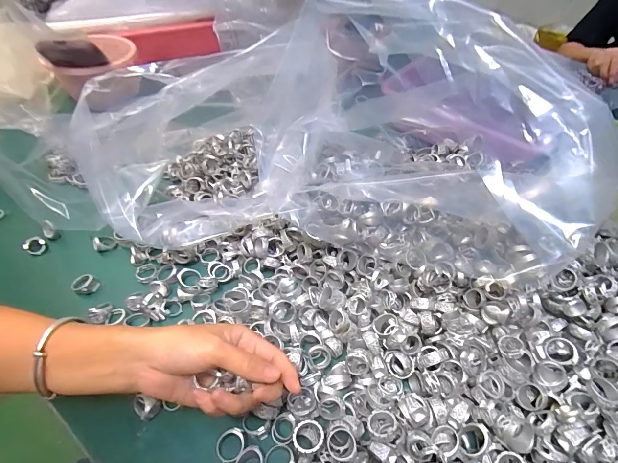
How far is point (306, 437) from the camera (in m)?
0.294
